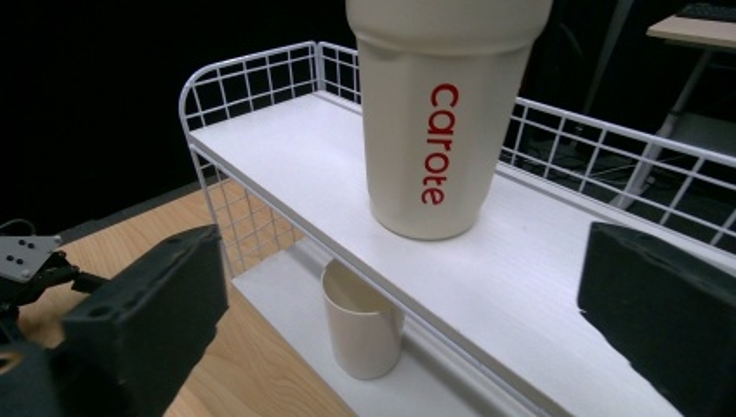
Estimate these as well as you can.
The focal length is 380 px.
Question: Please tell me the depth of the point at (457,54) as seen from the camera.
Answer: ~5.8 in

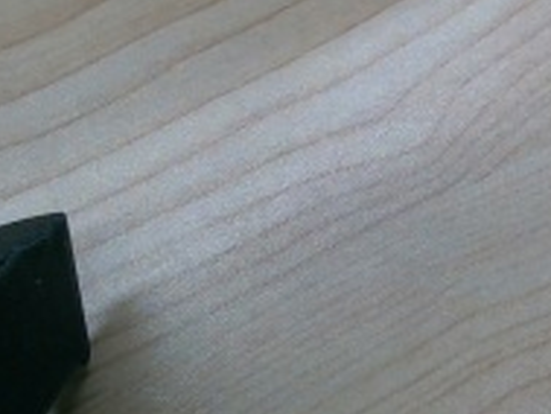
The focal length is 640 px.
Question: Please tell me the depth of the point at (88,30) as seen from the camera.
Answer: ~5.0 in

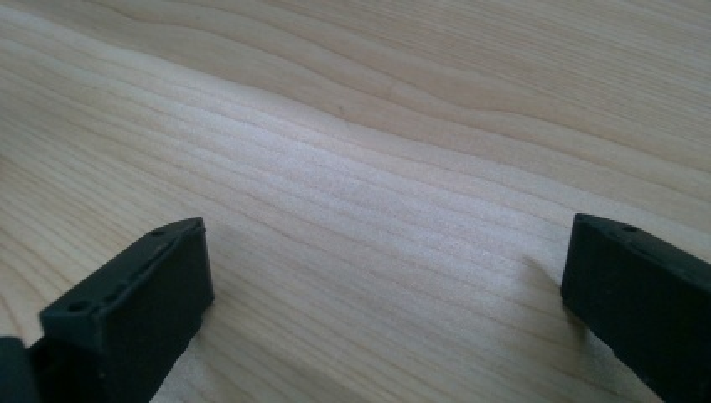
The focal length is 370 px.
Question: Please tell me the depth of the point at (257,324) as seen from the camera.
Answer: ~3.7 in

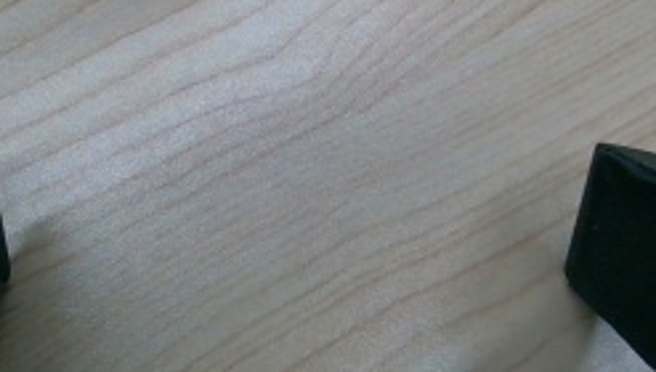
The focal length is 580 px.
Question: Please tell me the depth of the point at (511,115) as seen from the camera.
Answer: ~4.6 in

